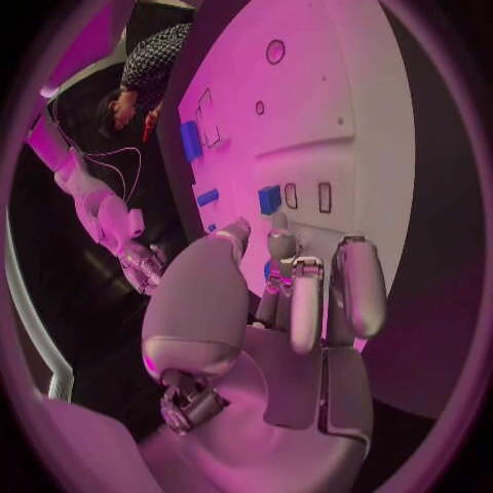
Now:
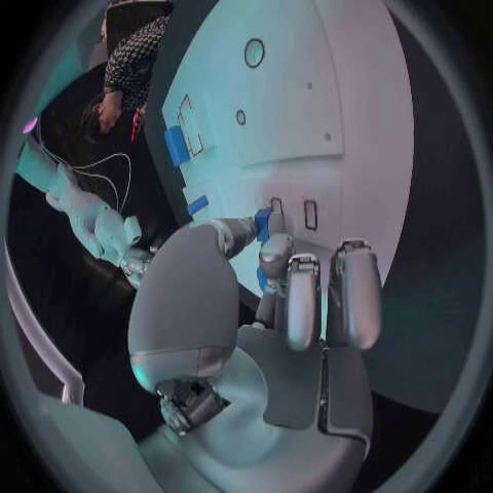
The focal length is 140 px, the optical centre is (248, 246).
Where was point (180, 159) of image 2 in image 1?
[193, 152]
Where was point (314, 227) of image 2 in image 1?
[328, 210]
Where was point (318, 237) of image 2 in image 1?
[331, 221]
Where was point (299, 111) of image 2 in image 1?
[314, 100]
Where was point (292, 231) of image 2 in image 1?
[305, 217]
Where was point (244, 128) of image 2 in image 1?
[263, 118]
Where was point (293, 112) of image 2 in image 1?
[309, 101]
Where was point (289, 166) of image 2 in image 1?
[303, 152]
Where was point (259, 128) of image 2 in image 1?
[277, 117]
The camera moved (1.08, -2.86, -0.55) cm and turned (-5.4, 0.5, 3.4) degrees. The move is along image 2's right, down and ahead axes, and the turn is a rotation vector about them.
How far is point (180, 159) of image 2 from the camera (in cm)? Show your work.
Same point in image 1: (193, 152)
Lens distortion: too large to triangulate
Depth by eye ~ 21.4 cm
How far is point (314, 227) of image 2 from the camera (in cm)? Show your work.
Same point in image 1: (328, 210)
Lens distortion: too large to triangulate
Depth by eye ~ 12.0 cm
